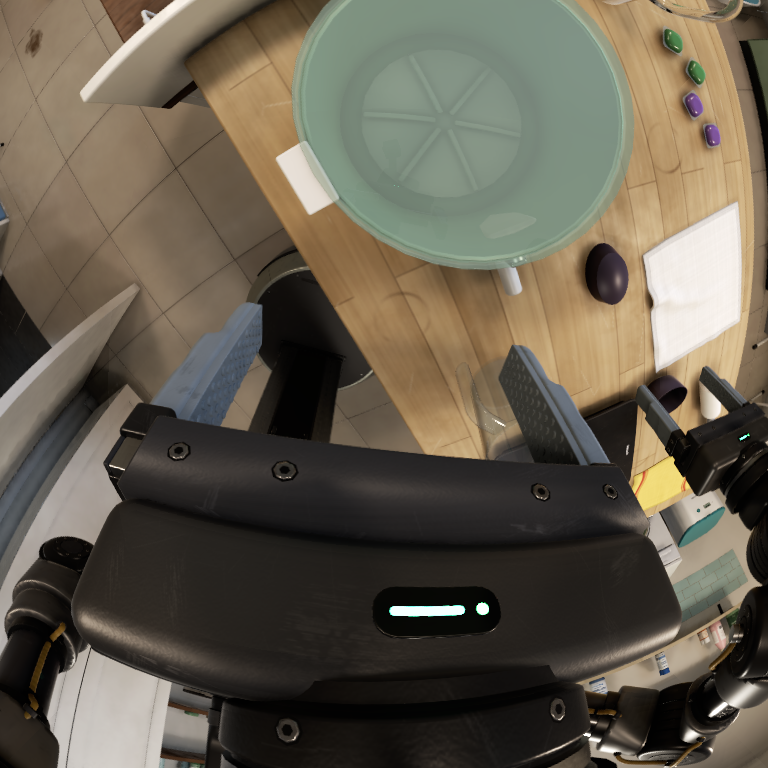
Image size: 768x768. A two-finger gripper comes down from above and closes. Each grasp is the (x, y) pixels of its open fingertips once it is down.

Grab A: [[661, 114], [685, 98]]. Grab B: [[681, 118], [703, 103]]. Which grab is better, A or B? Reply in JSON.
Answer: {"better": "B", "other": "finger_hits_object"}

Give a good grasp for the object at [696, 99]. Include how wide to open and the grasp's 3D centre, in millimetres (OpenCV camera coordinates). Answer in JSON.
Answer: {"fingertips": [[674, 105], [704, 101]], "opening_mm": 79, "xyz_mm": [431, -395, 238]}

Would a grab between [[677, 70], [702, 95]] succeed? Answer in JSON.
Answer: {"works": false, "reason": "slips"}

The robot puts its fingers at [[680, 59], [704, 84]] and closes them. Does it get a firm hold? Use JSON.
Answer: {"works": true}

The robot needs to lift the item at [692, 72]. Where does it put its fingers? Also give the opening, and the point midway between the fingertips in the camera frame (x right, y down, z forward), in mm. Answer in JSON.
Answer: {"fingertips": [[687, 85], [695, 57]], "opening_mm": 60, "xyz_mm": [434, -441, 205]}

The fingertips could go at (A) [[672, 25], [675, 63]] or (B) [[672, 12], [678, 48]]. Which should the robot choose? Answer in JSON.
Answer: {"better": "A", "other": "finger_hits_object"}

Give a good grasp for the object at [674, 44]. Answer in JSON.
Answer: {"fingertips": [[660, 23], [678, 59]]}

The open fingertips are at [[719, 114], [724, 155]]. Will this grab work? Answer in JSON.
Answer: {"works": false, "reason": "misses"}

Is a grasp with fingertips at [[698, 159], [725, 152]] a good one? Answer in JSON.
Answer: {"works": false, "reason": "misses"}

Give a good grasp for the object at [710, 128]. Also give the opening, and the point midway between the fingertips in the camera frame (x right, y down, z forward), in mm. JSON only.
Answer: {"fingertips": [[705, 114], [712, 156]], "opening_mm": 67, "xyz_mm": [481, -368, 259]}

